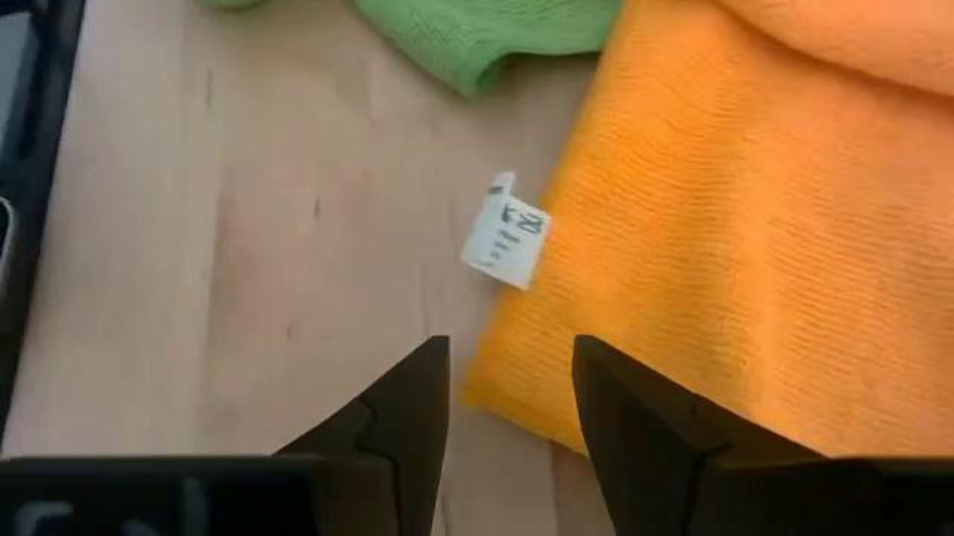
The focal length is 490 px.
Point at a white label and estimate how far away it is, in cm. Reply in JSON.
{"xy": [507, 237], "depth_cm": 12.1}
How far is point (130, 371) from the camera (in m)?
0.134
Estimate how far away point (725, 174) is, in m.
0.126
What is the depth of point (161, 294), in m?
0.139
